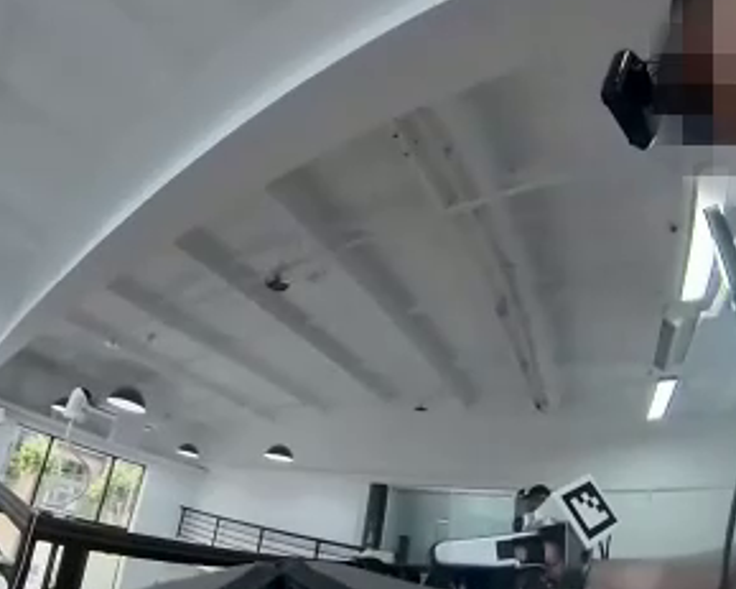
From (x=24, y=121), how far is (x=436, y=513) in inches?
328.02

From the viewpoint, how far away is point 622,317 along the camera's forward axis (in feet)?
12.385

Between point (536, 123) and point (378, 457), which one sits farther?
point (378, 457)

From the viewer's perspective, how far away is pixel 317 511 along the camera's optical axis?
6.633 metres

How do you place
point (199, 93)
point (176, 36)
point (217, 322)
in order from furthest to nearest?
1. point (217, 322)
2. point (199, 93)
3. point (176, 36)

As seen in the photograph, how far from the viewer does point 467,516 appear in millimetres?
6564

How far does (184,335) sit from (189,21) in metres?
4.328

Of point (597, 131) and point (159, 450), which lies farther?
point (159, 450)

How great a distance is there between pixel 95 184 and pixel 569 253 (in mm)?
4250

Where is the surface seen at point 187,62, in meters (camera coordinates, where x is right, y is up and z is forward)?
(-1.087, 1.578, 2.227)

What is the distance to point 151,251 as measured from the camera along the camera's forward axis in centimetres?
152.9

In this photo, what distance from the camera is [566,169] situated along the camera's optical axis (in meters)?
2.597

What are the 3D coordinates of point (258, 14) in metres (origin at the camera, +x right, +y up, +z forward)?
(-0.539, 1.653, 2.001)

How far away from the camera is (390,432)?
6.840 metres

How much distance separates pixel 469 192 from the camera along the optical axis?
275.4cm

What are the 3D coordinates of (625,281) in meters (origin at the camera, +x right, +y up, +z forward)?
(2.324, 0.179, 3.378)

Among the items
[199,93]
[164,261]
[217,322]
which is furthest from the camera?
[217,322]

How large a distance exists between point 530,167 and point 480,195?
1.281 ft

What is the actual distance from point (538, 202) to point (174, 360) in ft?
19.222

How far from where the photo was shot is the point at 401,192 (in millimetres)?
3111

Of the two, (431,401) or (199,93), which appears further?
(431,401)

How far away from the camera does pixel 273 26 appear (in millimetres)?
2071

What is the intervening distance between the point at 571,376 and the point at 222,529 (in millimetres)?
6926
